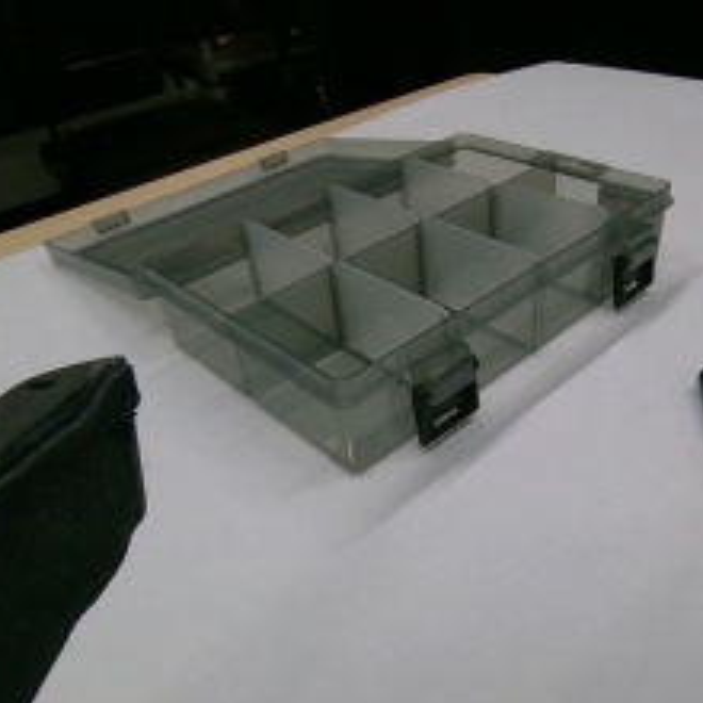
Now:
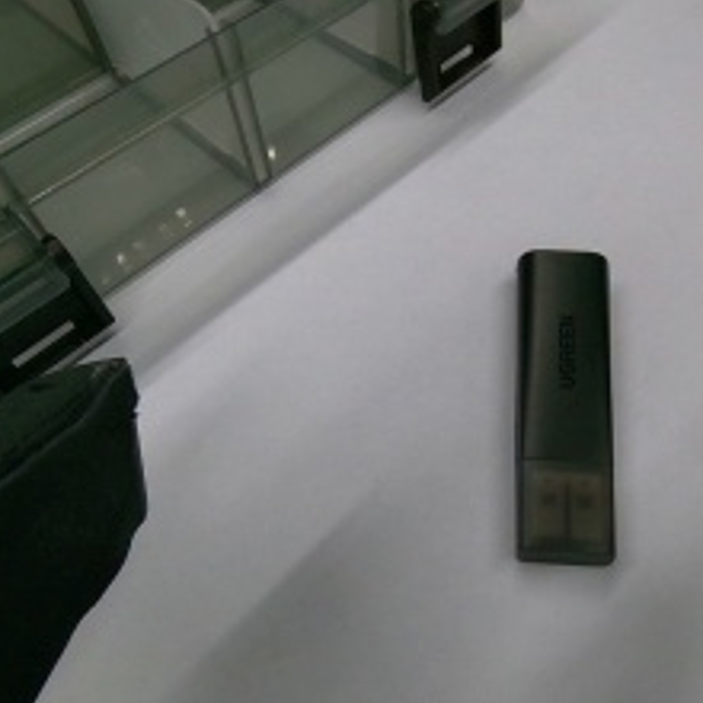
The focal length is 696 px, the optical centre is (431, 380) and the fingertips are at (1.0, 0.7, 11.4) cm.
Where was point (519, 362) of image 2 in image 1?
out of view
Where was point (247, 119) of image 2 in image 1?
[539, 310]
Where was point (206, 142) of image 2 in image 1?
[498, 332]
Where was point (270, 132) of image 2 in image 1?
[542, 320]
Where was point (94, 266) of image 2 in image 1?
[479, 375]
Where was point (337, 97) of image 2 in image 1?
[563, 310]
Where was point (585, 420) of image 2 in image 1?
out of view
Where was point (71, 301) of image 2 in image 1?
[466, 393]
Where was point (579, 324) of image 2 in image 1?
out of view
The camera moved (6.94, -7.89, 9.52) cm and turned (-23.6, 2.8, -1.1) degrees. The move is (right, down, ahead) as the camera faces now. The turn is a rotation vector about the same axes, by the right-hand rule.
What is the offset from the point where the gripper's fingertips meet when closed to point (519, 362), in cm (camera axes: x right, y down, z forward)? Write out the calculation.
In image 1: out of view, so can't triangulate
Estimated depth: about 13.1 cm
Right of the camera = (x - centre x) * depth / focal length = (519 - 431) * 13.1 / 696 = 1.7 cm
Down from the camera = (y - centre y) * depth / focal length = (362 - 380) * 13.1 / 696 = -0.3 cm
Offset = (right, down, depth) - fingertips = (1.7, -0.3, 13.1) - (1.0, 0.7, 11.4) = (0.7, -1.0, 1.7) cm
Would closing now pinch that exact spot? no
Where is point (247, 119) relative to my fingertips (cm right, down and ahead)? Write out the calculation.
In image 1: (539, 310)
Lens distortion: small
Corrected for the turn = (539, 310) rotated by (23.6, -2.8, 1.1) degrees = (521, -7)
Disparity in x = 521 - 247 = 274 px
Pixels from centre = 521 - 431 = 90 px
Depth = (focal length * move right - pixels from centre * move ahead) / disparity = (696 * 6.94 - 90 * 9.52) / 274 = (4830.24 - 856.8) / 274 = 3973.44 / 274 = 14.5 cm
Right of the camera = (x - centre x) * depth / focal length = (247 - 431) * 14.5 / 696 = -3.8 cm
Down from the camera = (y - centre y) * depth / focal length = (119 - 380) * 14.5 / 696 = -5.4 cm
Offset = (right, down, depth) - fingertips = (-3.8, -5.4, 14.5) - (1.0, 0.7, 11.4) = (-4.8, -6.1, 3.1) cm
Would closing now pinch that exact spot? no
